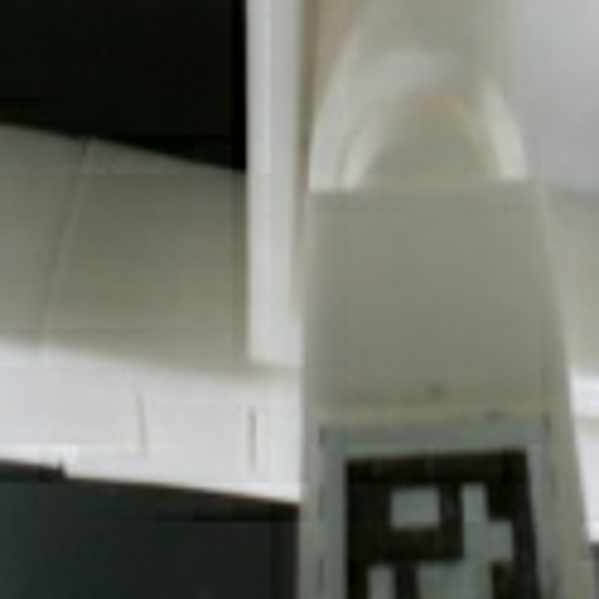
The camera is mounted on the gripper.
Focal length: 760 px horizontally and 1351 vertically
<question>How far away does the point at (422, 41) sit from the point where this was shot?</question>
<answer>Roughly 10.3 cm</answer>
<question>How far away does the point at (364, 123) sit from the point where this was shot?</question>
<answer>Roughly 10.7 cm</answer>
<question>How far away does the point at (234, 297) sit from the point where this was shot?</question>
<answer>Roughly 14.0 cm</answer>
